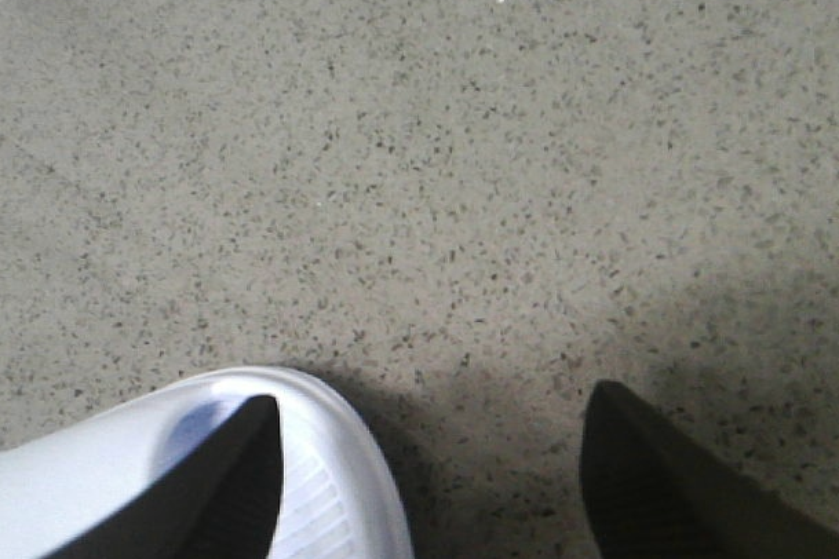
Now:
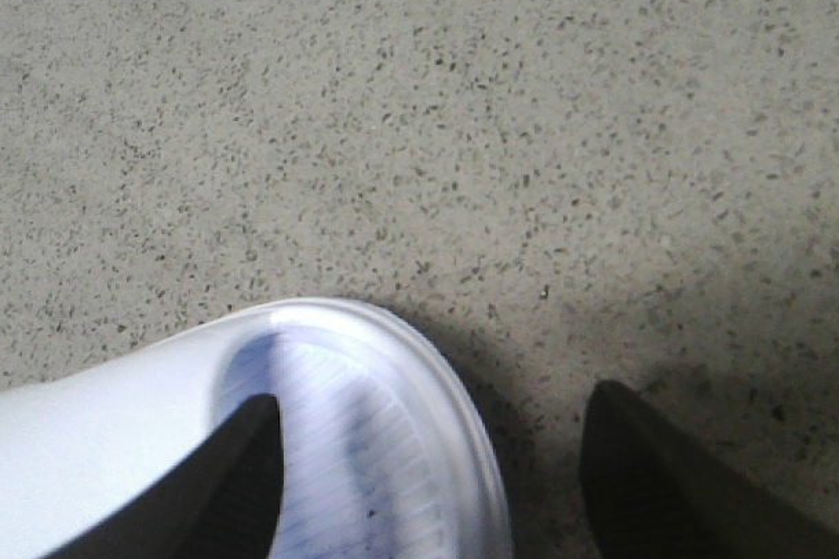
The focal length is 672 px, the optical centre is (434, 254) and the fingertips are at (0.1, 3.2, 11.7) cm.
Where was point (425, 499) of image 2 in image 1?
[345, 556]
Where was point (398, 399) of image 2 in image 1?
[325, 465]
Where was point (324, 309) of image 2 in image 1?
[261, 379]
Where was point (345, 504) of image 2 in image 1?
out of view
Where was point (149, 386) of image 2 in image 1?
[95, 455]
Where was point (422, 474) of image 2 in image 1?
[343, 533]
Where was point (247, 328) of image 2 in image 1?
[190, 397]
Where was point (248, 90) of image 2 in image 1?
[206, 165]
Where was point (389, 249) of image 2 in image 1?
[329, 318]
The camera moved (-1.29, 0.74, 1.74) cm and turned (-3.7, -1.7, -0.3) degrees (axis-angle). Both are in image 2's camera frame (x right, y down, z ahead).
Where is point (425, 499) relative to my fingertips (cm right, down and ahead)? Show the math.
Same point in image 1: (345, 556)
Lens distortion: small
With the camera's turn undone = (345, 556) rotated by (3.7, 1.7, 0.3) degrees = (366, 504)
Shift in x = 366 - 425 = -59 px
Pixels from centre = 366 - 434 = -68 px
Depth = (focal length * move right - pixels from centre * move ahead) / shift = (672 * (-1.29) - (-68) * 1.74) / (-59) = (-866.88 - (-118.32)) / (-59) = -748.56 / (-59) = 12.7 cm
Right of the camera = (x - centre x) * depth / focal length = (425 - 434) * 12.7 / 672 = -0.2 cm
Down from the camera = (y - centre y) * depth / focal length = (499 - 254) * 12.7 / 672 = 4.6 cm
From the fingertips = (right, down, depth) - fingertips = (-0.2, 4.6, 12.7) - (0.1, 3.2, 11.7) = (-0.3, 1.4, 1.0) cm
Is that point where the fingertips would close? maybe
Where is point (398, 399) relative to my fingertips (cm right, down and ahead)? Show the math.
Same point in image 1: (325, 465)
Lens distortion: small
With the camera's turn undone = (325, 465) rotated by (3.7, 1.7, 0.3) degrees = (346, 417)
Shift in x = 346 - 398 = -52 px
Pixels from centre = 346 - 434 = -88 px
Depth = (focal length * move right - pixels from centre * move ahead) / shift = (672 * (-1.29) - (-88) * 1.74) / (-52) = (-866.88 - (-153.12)) / (-52) = -713.76 / (-52) = 13.7 cm
Right of the camera = (x - centre x) * depth / focal length = (398 - 434) * 13.7 / 672 = -0.7 cm
Down from the camera = (y - centre y) * depth / focal length = (399 - 254) * 13.7 / 672 = 3.0 cm
From the fingertips = (right, down, depth) - fingertips = (-0.7, 3.0, 13.7) - (0.1, 3.2, 11.7) = (-0.8, -0.2, 2.0) cm
Is that point where the fingertips would close? no
